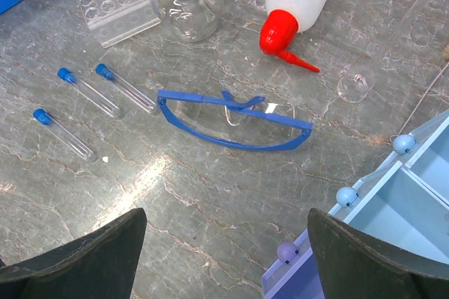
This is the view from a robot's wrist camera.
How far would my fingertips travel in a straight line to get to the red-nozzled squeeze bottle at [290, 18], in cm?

Approximately 23.6 centimeters

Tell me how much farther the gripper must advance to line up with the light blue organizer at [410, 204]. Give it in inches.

Approximately 2.6 inches

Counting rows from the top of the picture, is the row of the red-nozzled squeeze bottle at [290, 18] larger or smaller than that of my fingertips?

Smaller

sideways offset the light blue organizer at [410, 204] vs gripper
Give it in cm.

16.5 centimeters to the right

